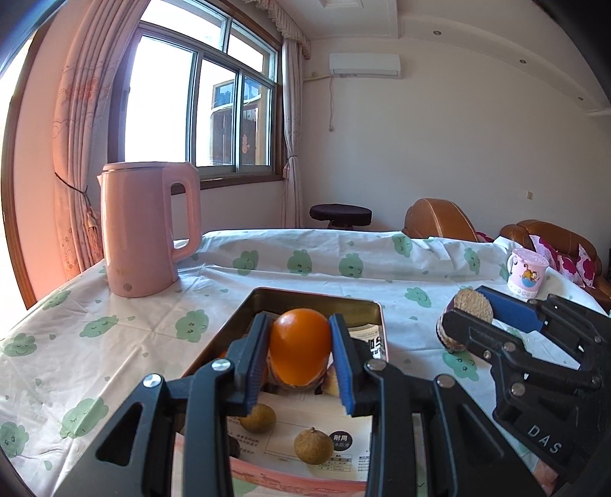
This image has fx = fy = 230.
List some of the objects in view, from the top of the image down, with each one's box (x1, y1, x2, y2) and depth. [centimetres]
1. pink curtain: [281, 38, 304, 228], 180.5 cm
2. pink electric kettle: [98, 162, 202, 297], 31.0 cm
3. brown leather sofa: [402, 198, 478, 242], 138.9 cm
4. black round stool: [309, 204, 372, 230], 204.2 cm
5. brown longan fruit: [238, 403, 276, 433], 14.1 cm
6. brown longan fruit: [294, 427, 334, 465], 11.6 cm

